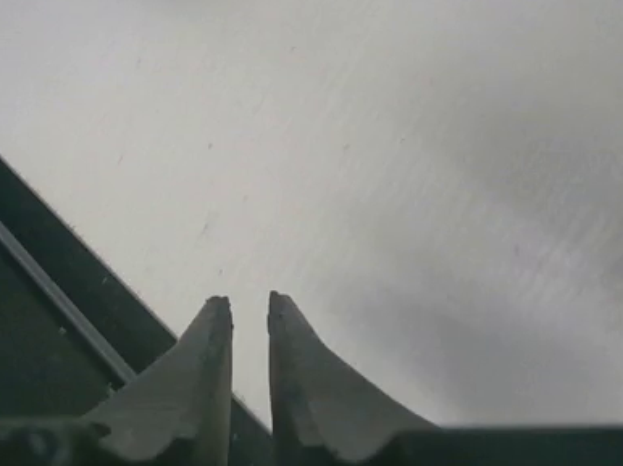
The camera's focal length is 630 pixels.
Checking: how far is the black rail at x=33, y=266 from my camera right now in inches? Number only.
11.8

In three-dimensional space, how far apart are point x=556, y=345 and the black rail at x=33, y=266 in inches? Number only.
9.3

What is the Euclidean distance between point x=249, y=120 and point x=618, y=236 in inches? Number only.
5.3

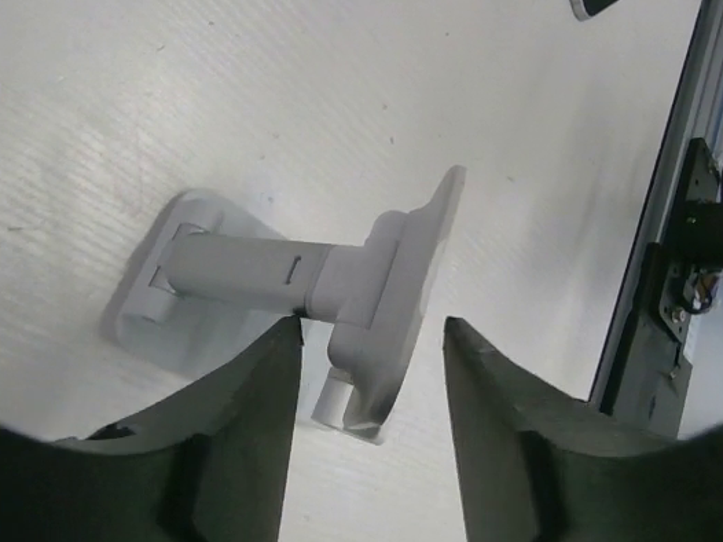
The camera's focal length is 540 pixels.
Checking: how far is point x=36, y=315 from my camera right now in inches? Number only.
7.0

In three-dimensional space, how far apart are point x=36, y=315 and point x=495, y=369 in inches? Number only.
6.0

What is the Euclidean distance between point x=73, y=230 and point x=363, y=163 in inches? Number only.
5.2

